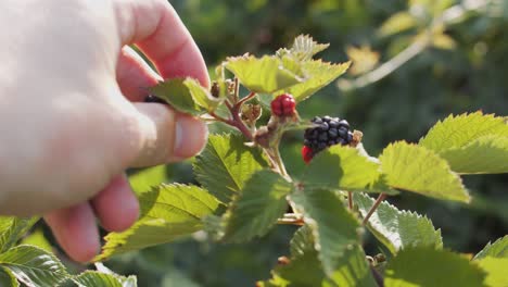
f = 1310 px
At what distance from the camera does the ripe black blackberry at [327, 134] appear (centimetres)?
58
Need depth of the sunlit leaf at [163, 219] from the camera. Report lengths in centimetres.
58
